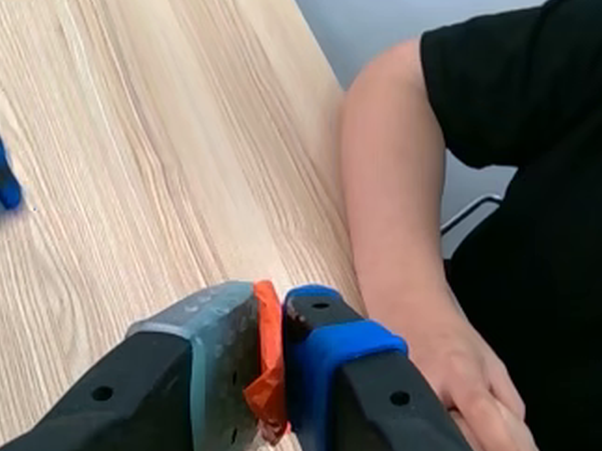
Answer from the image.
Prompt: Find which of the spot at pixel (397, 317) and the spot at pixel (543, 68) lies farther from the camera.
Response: the spot at pixel (543, 68)

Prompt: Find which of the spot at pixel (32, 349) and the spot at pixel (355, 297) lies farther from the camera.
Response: the spot at pixel (355, 297)

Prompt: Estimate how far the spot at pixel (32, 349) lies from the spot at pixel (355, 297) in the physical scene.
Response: around 235mm

